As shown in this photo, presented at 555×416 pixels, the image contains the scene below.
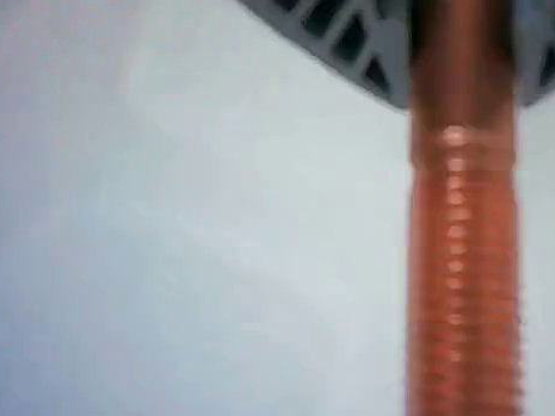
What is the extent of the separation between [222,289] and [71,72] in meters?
0.10

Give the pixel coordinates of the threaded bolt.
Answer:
(461, 317)

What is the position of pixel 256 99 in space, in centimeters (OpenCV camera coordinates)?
(-0.7, -3.7, 18.7)

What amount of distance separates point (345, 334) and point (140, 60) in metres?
0.13

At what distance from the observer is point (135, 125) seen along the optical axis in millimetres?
206

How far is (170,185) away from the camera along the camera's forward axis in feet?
0.69

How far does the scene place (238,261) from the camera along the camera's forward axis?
21.4cm

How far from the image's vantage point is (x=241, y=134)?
0.636 ft

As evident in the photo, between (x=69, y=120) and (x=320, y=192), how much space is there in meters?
0.10

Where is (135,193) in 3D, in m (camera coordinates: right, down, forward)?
(-0.055, -0.006, 0.216)

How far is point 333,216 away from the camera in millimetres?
195

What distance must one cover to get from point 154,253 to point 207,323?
37mm

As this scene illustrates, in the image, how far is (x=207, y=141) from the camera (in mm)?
199

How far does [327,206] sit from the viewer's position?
0.19m

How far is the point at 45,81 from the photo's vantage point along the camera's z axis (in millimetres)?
210
